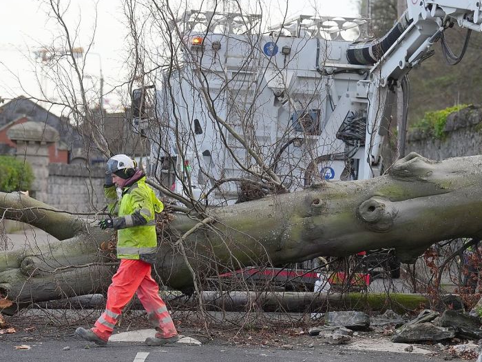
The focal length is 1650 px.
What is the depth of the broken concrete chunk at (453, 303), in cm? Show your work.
Edge pixels: (441, 300), (464, 304)
Real size ≈ 23.2 cm
Apparent size = √((464 − 441)² + (304 − 300)²) = 23 px
Distance = focal length × real size ÷ apparent size = 1650 × 23.2 ÷ 23 = 1664.3 cm
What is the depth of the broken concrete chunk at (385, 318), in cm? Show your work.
Edge pixels: (370, 320), (403, 318)
Real size ≈ 32.5 cm
Apparent size = √((403 − 370)² + (320 − 318)²) = 33 px
Distance = focal length × real size ÷ apparent size = 1650 × 32.5 ÷ 33 = 1625.0 cm
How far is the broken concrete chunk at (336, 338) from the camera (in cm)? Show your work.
Edge pixels: (325, 338), (351, 338)
Real size ≈ 21.8 cm
Apparent size = 351 − 325 = 26 px
Distance = focal length × real size ÷ apparent size = 1650 × 21.8 ÷ 26 = 1383.5 cm
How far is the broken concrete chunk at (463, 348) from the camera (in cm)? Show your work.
Edge pixels: (451, 348), (478, 347)
Real size ≈ 21.7 cm
Apparent size = √((478 − 451)² + (348 − 347)²) = 27 px
Distance = focal length × real size ÷ apparent size = 1650 × 21.7 ÷ 27 = 1326.1 cm
